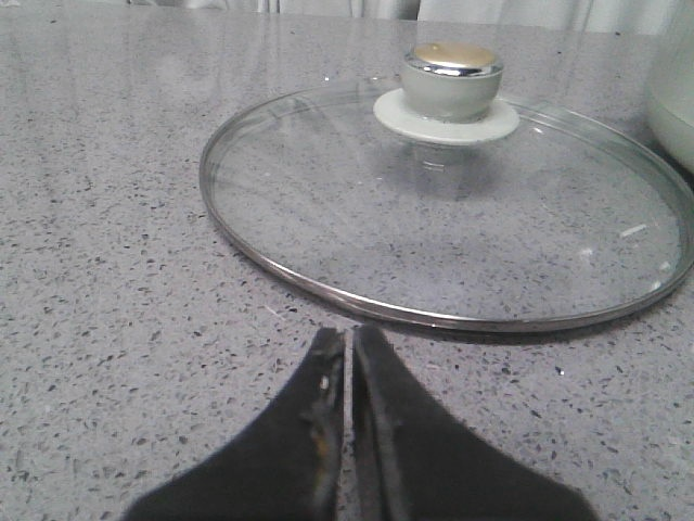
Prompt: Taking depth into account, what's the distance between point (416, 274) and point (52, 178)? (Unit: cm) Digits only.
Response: 18.5

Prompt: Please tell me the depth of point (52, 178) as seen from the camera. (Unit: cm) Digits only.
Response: 26.5

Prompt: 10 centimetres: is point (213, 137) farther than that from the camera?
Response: yes

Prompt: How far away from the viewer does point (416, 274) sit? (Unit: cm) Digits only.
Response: 21.6

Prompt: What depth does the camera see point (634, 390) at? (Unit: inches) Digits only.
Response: 6.8

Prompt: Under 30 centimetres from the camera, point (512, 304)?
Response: yes

